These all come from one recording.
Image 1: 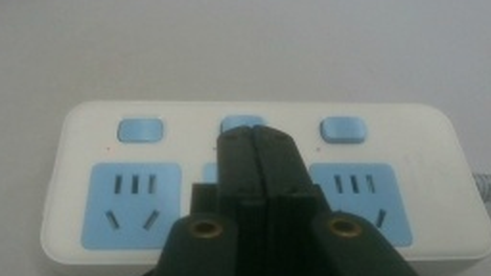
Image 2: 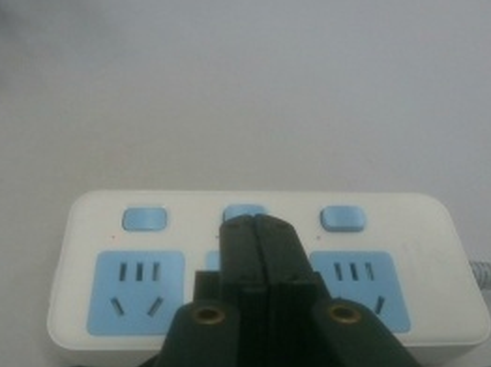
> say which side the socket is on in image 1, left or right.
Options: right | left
left
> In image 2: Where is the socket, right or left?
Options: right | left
left
